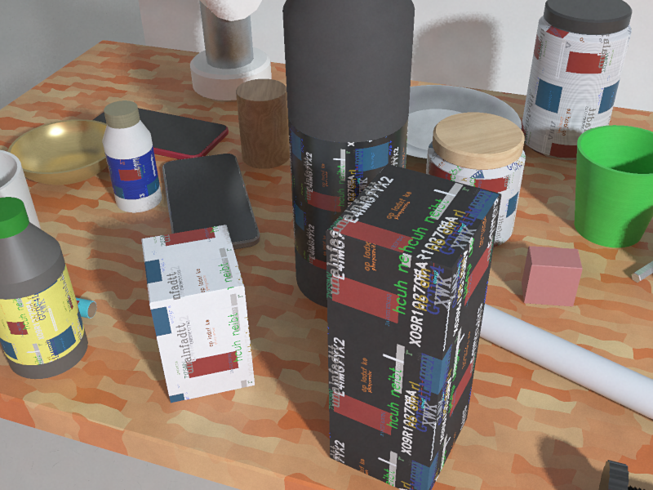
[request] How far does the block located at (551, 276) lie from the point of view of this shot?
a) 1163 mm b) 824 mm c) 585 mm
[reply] c
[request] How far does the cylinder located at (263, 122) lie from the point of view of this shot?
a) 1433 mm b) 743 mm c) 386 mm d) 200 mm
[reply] b
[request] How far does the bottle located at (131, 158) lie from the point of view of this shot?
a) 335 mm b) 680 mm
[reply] b
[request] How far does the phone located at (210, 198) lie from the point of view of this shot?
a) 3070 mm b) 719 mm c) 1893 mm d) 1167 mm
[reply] b
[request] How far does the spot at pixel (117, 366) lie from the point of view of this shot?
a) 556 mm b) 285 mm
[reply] a
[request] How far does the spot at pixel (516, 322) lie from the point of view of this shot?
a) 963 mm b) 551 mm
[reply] b
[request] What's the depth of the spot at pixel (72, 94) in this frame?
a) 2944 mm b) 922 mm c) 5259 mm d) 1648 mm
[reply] b
